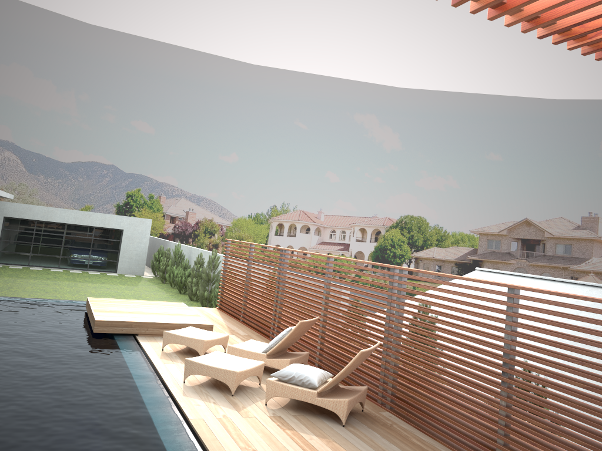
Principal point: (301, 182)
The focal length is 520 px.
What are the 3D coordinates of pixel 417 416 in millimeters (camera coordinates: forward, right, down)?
(5858, 1316, 2649)

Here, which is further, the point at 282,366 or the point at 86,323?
the point at 86,323

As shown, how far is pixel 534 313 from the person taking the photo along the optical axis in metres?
12.6

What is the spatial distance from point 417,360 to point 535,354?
5931mm

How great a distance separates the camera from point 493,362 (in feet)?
16.6

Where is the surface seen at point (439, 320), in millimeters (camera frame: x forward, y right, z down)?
(5760, 1535, 1536)

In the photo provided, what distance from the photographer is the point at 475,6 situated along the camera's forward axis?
7.94ft

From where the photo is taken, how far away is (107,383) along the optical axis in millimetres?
6110

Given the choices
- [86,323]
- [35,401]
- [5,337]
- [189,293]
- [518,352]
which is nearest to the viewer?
[518,352]

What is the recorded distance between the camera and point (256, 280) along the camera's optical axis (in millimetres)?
10927

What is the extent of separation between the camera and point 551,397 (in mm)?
4350

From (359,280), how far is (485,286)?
9.37 m

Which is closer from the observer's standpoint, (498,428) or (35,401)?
(498,428)

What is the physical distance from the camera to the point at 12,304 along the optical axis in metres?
10.3

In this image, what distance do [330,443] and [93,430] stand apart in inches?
87.2

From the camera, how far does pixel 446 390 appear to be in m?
5.45

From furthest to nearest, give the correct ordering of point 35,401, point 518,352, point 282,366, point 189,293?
point 189,293 → point 282,366 → point 35,401 → point 518,352

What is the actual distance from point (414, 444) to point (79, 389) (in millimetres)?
3684

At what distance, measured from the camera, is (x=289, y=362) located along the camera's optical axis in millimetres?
7128

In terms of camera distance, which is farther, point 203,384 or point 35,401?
point 203,384

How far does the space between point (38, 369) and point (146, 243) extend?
64.8 feet

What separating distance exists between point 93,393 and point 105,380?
54 centimetres

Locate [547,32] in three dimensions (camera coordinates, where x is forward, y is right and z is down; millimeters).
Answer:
(2580, 1225, -743)
